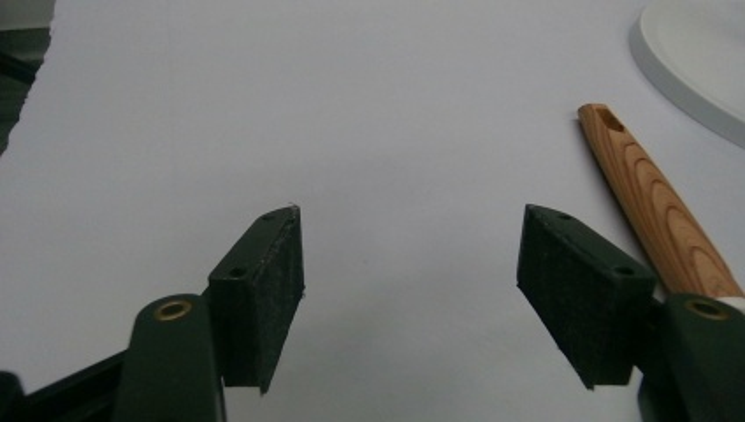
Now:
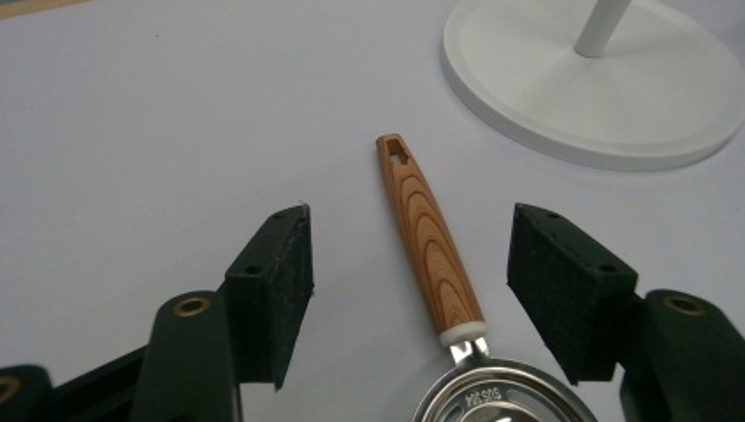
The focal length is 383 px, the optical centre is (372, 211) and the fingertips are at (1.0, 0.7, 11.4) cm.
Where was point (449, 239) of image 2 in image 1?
[686, 209]
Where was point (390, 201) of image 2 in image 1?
[602, 166]
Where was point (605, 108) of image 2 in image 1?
out of view
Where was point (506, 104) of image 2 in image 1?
[717, 97]
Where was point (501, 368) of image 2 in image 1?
out of view
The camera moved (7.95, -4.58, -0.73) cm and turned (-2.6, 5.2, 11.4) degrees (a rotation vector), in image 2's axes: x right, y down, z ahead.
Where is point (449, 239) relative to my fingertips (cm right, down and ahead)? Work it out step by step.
In image 1: (686, 209)
Lens distortion: small
With the camera's turn undone = (686, 209) rotated by (2.6, -5.2, -11.4) degrees = (626, 137)
Parallax in x = 626 - 449 = 177 px
Pixels from centre = 626 - 372 = 254 px
Depth = (focal length × move right - pixels from centre × move ahead) / parallax = (383 × 7.95 - 254 × (-0.73)) / 177 = (3044.85 - (-185.42)) / 177 = 3230.27 / 177 = 18.3 cm
Right of the camera = (x - centre x) × depth / focal length = (449 - 372) × 18.3 / 383 = 3.7 cm
Down from the camera = (y - centre y) × depth / focal length = (239 - 211) × 18.3 / 383 = 1.3 cm
From the fingertips = (right, down, depth) - fingertips = (3.7, 1.3, 18.3) - (1.0, 0.7, 11.4) = (2.7, 0.6, 6.9) cm
Between the fingers? no
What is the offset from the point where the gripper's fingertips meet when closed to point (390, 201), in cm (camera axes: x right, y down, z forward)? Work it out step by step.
In image 1: (602, 166)
Lens distortion: small
With the camera's turn undone = (602, 166) rotated by (2.6, -5.2, -11.4) degrees = (545, 111)
Parallax in x = 545 - 390 = 155 px
Pixels from centre = 545 - 372 = 173 px
Depth = (focal length × move right - pixels from centre × move ahead) / parallax = (383 × 7.95 - 173 × (-0.73)) / 155 = (3044.85 - (-126.29)) / 155 = 3171.14 / 155 = 20.5 cm
Right of the camera = (x - centre x) × depth / focal length = (390 - 372) × 20.5 / 383 = 1.0 cm
Down from the camera = (y - centre y) × depth / focal length = (201 - 211) × 20.5 / 383 = -0.5 cm
From the fingertips = (right, down, depth) - fingertips = (1.0, -0.5, 20.5) - (1.0, 0.7, 11.4) = (0.0, -1.2, 9.1) cm
Between the fingers? no
